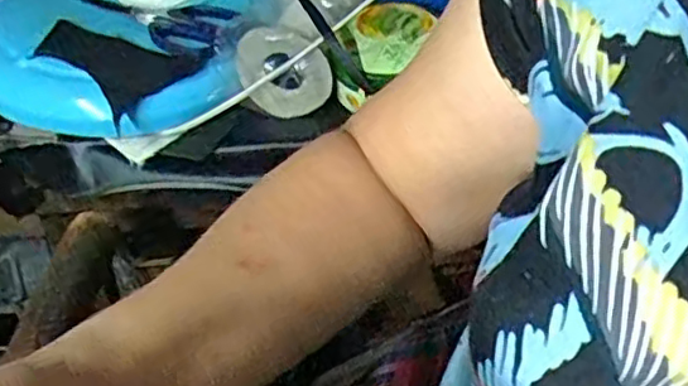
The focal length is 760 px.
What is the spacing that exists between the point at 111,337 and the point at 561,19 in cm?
19.3

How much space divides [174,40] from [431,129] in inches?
16.34

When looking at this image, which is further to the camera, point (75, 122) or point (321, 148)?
point (75, 122)

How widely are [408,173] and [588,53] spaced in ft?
0.427

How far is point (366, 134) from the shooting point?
37.5 centimetres

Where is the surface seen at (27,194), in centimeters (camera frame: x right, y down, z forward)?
(-29.1, 0.2, 69.5)

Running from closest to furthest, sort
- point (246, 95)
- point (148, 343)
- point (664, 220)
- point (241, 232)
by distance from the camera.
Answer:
point (664, 220)
point (148, 343)
point (241, 232)
point (246, 95)

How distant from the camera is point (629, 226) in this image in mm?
220

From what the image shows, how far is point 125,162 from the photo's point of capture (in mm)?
649

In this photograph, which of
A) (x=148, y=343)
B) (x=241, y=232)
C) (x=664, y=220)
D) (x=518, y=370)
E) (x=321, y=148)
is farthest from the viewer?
(x=321, y=148)

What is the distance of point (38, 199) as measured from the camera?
696 millimetres

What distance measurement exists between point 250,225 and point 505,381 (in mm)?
143

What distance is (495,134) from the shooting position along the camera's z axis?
0.302 metres

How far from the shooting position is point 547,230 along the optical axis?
23.3 centimetres

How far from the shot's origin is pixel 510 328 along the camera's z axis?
0.251 metres

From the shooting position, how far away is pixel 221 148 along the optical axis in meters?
0.654

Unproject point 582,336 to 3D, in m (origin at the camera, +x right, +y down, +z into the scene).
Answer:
(0.073, 0.044, 0.232)

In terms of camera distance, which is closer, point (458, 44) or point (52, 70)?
point (458, 44)

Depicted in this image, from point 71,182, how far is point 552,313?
526 mm

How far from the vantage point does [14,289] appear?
3.282 ft

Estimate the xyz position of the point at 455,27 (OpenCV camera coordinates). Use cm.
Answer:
(4.6, -6.9, 31.4)

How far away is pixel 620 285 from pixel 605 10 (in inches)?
3.20

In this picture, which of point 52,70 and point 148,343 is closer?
point 148,343
